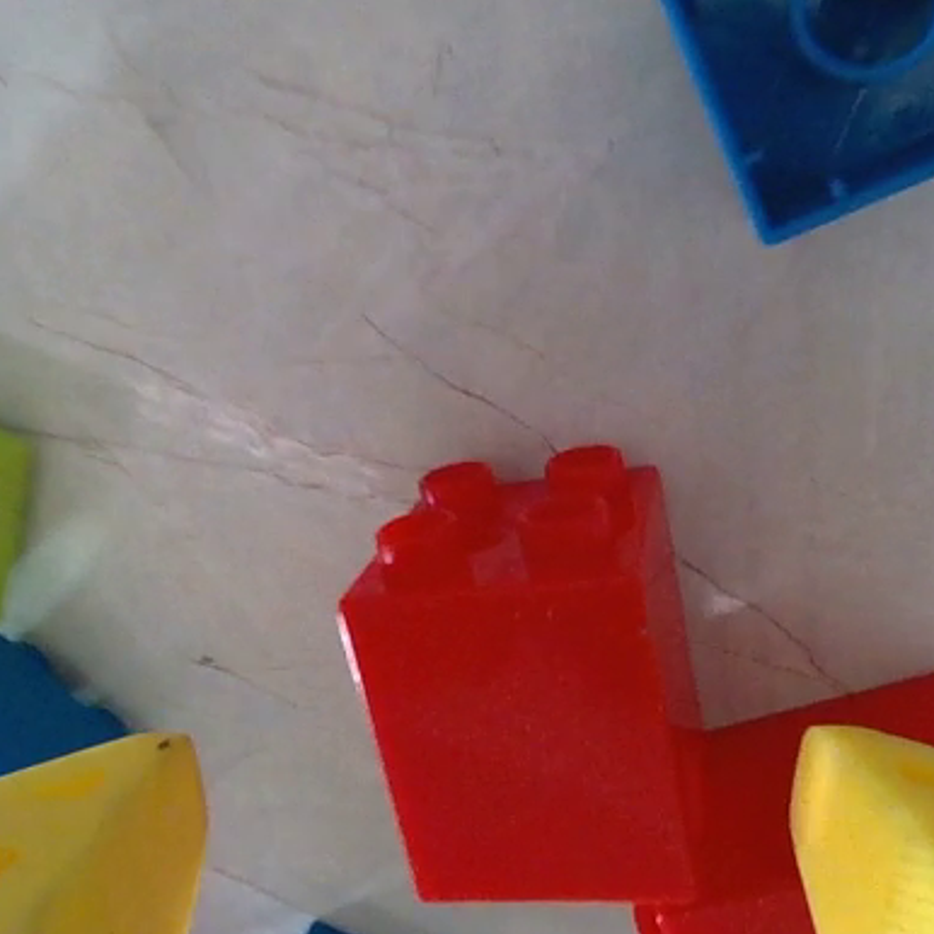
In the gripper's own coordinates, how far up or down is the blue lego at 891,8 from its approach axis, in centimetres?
up 6.9
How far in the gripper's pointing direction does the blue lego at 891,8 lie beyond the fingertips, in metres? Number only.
0.020
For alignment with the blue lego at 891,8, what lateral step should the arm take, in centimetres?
right 3.3
